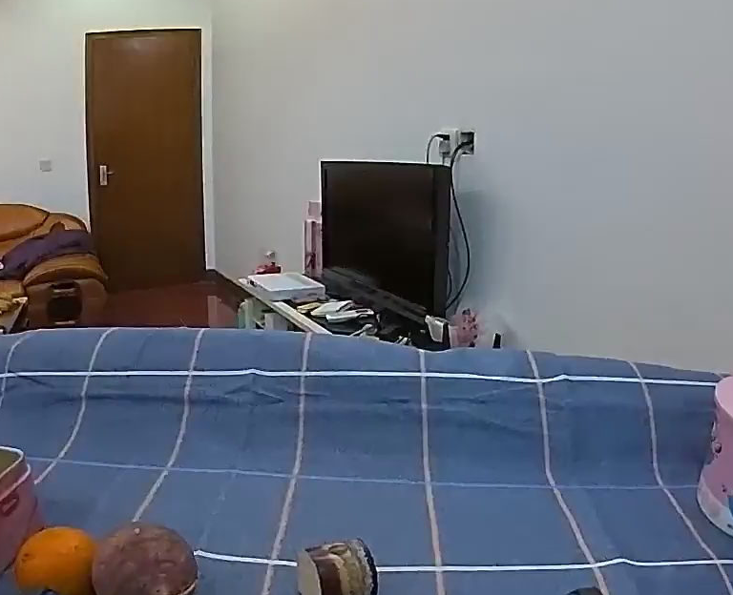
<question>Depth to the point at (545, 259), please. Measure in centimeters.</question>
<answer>approx. 147.8 cm</answer>
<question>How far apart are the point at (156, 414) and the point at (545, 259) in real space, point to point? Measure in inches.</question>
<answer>approx. 49.1 in</answer>
